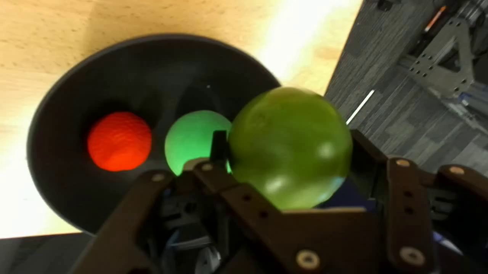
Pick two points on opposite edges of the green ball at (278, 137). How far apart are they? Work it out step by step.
Actual span ≈ 6.2 cm
Endpoints: (240, 111), (342, 182)
Span in pixels = √((342 - 240)² + (182 - 111)²) = 124 px
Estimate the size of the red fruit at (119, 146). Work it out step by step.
Actual span ≈ 4.3 cm
Endpoints: (119, 112), (119, 171)
Span in pixels = 171 - 112 = 59 px
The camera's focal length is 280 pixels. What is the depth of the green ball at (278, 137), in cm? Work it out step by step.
Distance from the camera = focal length · actual span / span in pixels = 280 · 6.2 / 124 = 14.0 cm
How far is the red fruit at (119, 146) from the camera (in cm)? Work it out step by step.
Distance from the camera = focal length · actual span / span in pixels = 280 · 4.3 / 59 = 20.4 cm
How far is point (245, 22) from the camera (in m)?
0.212
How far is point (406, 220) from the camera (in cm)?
8.0
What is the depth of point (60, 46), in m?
0.192
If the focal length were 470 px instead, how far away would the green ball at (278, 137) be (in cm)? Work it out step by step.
Distance from the camera = focal length · actual span / span in pixels = 470 · 6.2 / 124 = 23.5 cm
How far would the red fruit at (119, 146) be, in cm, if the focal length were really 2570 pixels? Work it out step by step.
Distance from the camera = focal length · actual span / span in pixels = 2570 · 4.3 / 59 = 187.3 cm
